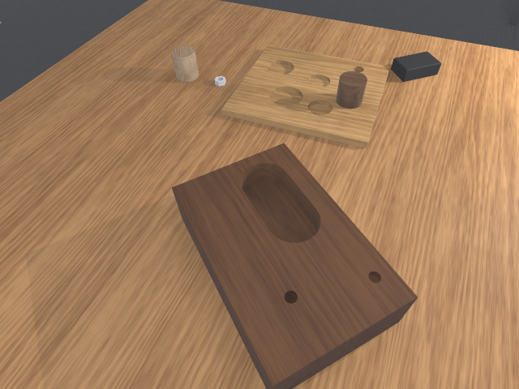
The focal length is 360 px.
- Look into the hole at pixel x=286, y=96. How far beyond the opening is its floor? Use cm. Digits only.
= 0.8
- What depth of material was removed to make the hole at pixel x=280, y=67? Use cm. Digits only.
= 0.7
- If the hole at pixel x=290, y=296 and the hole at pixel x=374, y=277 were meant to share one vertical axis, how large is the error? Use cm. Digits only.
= 7.5
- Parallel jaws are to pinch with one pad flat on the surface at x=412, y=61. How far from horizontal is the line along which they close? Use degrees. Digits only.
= 90
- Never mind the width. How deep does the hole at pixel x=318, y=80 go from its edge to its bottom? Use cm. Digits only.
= 0.5
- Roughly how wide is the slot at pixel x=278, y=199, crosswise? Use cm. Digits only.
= 5.3
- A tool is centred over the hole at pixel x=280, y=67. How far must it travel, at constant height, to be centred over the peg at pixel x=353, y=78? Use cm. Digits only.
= 14.0
